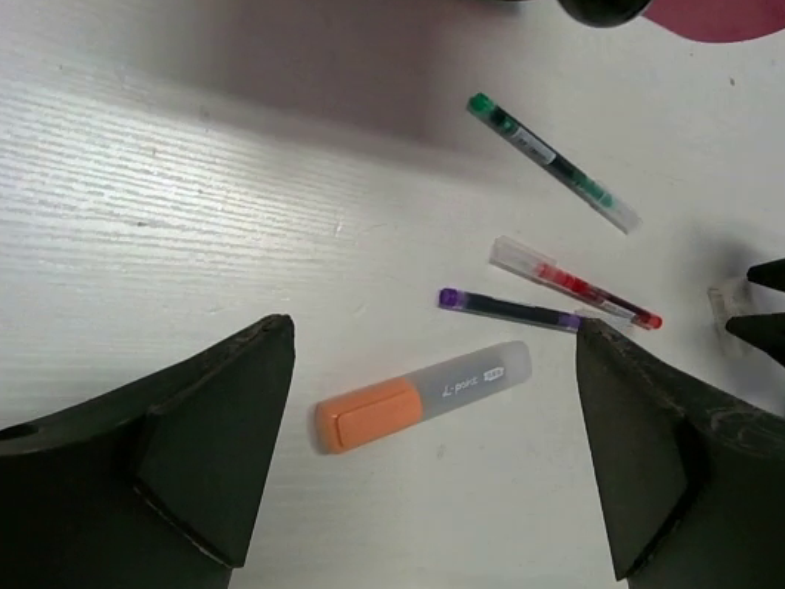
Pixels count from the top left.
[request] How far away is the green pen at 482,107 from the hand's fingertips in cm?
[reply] 19.3 cm
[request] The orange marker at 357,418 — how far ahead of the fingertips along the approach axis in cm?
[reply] 2.6 cm
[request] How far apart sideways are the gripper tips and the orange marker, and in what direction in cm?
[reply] left: 3.7 cm
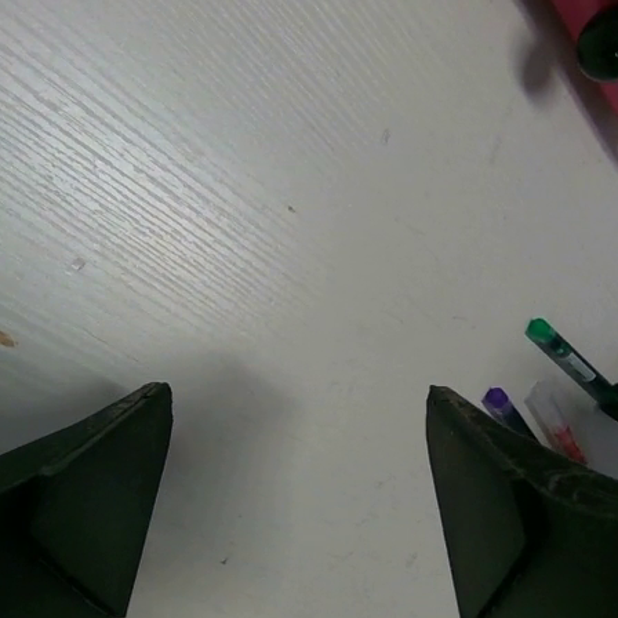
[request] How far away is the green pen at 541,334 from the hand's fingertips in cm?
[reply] 18.0 cm
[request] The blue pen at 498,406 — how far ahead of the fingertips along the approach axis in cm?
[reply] 6.1 cm
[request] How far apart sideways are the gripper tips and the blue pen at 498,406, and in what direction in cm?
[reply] right: 9.5 cm
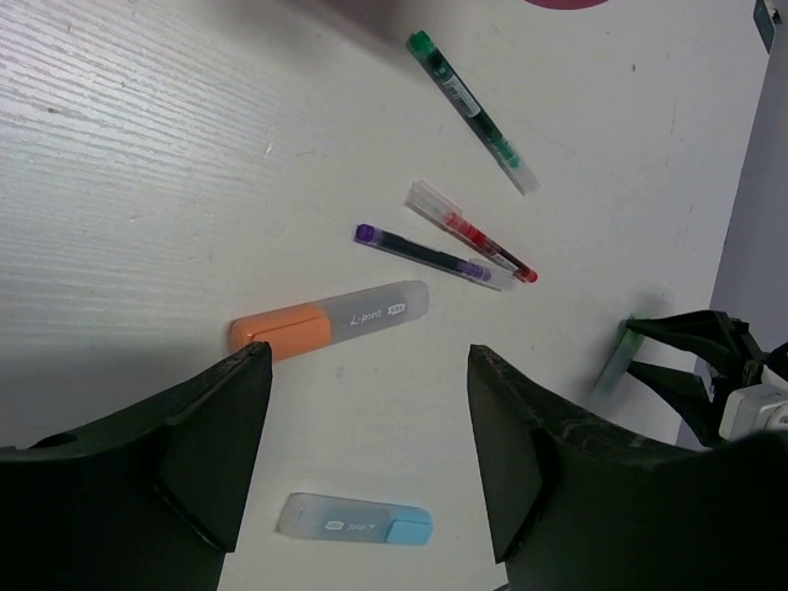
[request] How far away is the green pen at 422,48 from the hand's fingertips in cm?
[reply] 18.7 cm
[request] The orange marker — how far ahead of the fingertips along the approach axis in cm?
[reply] 5.2 cm
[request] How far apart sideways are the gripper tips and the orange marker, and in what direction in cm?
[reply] left: 3.4 cm
